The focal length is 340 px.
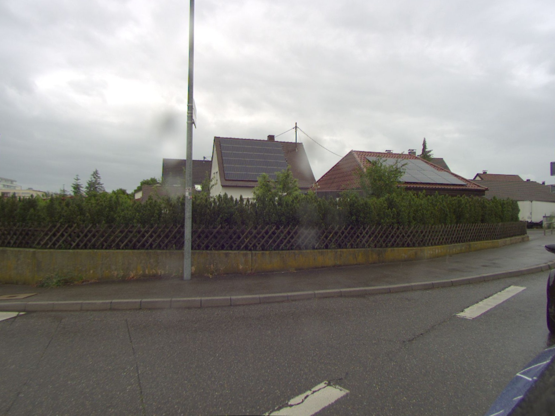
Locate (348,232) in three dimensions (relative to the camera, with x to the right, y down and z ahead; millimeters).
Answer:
(1809, 597, 8999)

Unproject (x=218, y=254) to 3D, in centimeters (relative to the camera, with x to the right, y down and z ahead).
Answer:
(-137, 103, 779)

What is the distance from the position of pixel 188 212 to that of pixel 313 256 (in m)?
3.17

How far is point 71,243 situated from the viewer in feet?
25.7

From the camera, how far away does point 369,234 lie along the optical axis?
9233 millimetres

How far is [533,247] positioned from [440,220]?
12.7ft

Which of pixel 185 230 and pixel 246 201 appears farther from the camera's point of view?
pixel 246 201

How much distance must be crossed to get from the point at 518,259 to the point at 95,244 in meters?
10.7

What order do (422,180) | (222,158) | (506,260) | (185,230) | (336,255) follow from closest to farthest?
(185,230), (336,255), (506,260), (422,180), (222,158)

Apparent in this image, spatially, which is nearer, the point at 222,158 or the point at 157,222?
the point at 157,222

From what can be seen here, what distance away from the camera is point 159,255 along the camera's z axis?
7687 millimetres

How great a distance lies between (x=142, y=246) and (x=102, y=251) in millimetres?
864

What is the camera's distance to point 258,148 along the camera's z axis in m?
33.7

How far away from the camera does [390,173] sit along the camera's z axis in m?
14.5

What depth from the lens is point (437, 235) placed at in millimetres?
10212

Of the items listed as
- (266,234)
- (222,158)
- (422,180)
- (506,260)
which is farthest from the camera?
(222,158)

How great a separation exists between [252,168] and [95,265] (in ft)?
81.4

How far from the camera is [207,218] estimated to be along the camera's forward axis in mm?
8115

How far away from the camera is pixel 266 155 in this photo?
110 ft

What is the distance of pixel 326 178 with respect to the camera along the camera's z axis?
2422 centimetres

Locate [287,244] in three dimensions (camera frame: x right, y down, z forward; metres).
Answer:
(0.21, 0.84, 8.38)

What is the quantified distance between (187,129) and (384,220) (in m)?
5.60

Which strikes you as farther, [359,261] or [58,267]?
[359,261]
